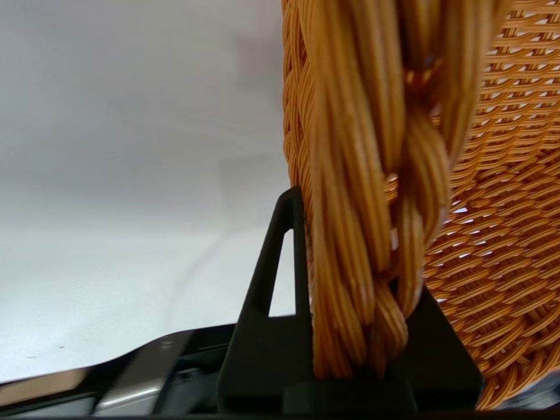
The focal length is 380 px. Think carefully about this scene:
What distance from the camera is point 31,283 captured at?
0.207 metres

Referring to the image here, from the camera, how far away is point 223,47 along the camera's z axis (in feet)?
0.582

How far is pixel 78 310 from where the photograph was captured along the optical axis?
0.770ft

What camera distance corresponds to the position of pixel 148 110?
0.588 feet

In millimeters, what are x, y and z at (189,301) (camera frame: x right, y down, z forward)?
(-66, 68, 281)

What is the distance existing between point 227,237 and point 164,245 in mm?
43

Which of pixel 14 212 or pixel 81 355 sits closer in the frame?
pixel 14 212

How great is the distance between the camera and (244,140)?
0.216m

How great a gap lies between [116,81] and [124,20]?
0.025 metres

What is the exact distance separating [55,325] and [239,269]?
121mm

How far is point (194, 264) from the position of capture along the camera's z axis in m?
0.260

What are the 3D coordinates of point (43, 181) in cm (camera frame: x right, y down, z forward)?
(-10.8, -1.3, 17.7)

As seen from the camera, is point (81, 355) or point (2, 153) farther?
point (81, 355)

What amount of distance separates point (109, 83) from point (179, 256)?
0.389 ft

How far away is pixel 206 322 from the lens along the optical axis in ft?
1.004

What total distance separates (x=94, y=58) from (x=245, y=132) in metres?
0.082

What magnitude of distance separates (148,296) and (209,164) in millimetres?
105

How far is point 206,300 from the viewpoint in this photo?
0.289 meters

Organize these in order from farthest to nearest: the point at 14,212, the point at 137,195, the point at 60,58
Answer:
the point at 137,195
the point at 14,212
the point at 60,58

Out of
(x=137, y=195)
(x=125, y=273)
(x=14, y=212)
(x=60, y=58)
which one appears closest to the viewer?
(x=60, y=58)

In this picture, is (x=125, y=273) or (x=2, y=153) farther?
(x=125, y=273)

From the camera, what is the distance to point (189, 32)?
167 mm

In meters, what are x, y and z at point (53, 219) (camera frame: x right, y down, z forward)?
(-0.112, 0.005, 0.191)
